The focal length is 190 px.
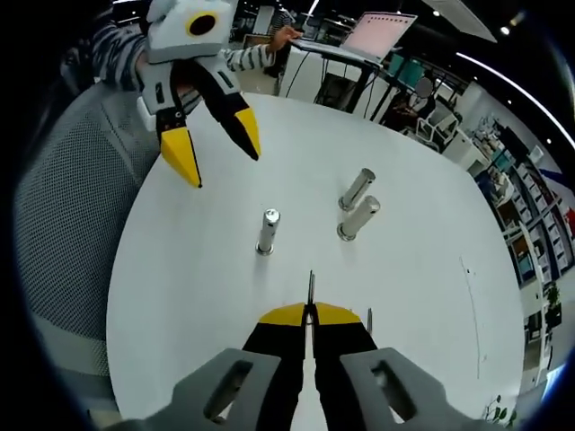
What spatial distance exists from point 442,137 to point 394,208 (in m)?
3.430

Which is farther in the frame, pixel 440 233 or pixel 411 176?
pixel 411 176

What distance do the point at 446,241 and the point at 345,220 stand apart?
0.819 feet

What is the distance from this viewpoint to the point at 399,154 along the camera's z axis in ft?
1.393

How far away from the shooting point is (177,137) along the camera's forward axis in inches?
4.17

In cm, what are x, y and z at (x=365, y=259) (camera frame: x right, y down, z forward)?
(8.3, 4.9, 22.5)

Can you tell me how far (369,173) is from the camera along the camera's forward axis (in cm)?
21.6

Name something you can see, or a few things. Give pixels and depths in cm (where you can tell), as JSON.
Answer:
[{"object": "lone pin", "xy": [267, 231], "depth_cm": 15.9}, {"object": "thin cotter pin", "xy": [311, 287]}]

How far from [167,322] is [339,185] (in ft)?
0.942

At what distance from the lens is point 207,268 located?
170 mm

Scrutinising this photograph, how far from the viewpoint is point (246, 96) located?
395 mm

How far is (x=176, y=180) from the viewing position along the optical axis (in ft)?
0.702

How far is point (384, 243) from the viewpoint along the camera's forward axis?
0.247m

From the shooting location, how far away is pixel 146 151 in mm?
216

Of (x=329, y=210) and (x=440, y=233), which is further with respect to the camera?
(x=440, y=233)

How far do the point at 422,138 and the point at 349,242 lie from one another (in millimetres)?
2455

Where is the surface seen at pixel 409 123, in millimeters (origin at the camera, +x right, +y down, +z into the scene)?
(1283, -1120, 1736)

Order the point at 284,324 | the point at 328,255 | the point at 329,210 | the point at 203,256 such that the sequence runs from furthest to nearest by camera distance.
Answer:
the point at 329,210 → the point at 328,255 → the point at 203,256 → the point at 284,324
